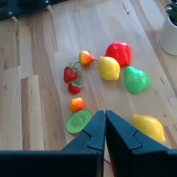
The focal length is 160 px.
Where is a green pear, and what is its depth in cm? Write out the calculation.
Location: (136, 81)
Edge pixels: (136, 68), (137, 94)
Apparent size = √((137 − 136)² + (94 − 68)²) = 26 px
True size ≈ 5.1 cm
Distance = focal length × true size / apparent size = 160 × 5.1 / 26 = 31.4 cm
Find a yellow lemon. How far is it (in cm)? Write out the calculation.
Location: (108, 68)
Edge pixels: (97, 68), (120, 68)
Apparent size = 120 − 97 = 23 px
True size ≈ 4.5 cm
Distance = focal length × true size / apparent size = 160 × 4.5 / 23 = 31.3 cm
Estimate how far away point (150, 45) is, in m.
0.353
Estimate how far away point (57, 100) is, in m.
0.336
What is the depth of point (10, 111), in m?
0.344
